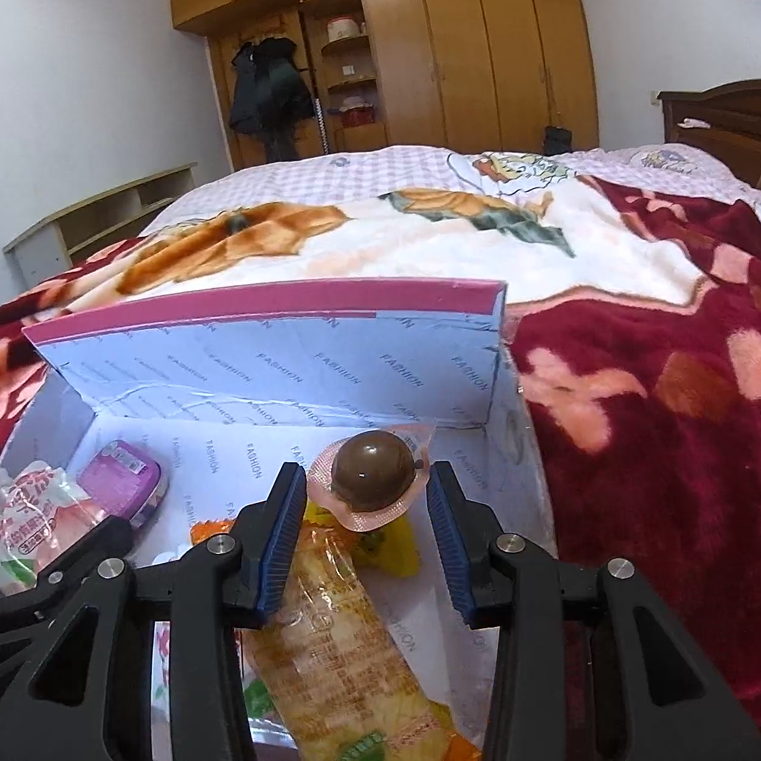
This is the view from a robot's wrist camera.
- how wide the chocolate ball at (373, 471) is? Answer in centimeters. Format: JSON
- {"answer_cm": 2.7}
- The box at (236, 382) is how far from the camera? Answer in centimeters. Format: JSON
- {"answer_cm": 17.7}
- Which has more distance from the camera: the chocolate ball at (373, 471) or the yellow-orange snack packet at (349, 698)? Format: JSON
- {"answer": "chocolate ball"}
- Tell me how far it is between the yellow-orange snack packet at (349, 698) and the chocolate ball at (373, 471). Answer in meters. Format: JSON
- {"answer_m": 0.068}
